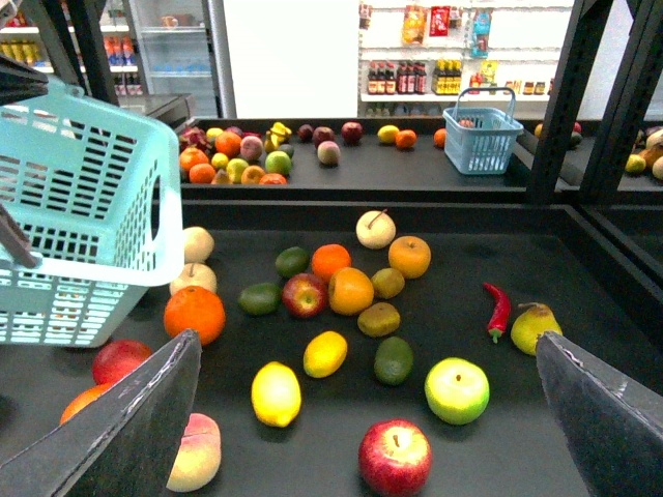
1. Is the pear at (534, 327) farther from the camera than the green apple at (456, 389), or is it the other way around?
The pear
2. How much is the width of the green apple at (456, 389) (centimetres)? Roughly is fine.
8 centimetres
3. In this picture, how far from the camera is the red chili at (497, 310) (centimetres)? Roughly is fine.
73 centimetres
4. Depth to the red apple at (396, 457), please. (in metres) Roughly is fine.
0.45 metres
